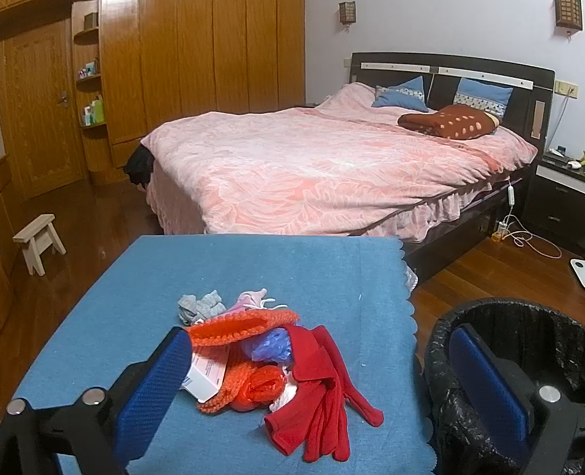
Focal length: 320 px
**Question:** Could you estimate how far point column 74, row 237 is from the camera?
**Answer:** 1.86 meters.

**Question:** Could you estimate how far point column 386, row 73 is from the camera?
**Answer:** 2.44 meters.

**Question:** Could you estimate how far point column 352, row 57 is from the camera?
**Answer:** 2.75 meters.

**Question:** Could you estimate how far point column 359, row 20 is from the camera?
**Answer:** 2.53 meters.

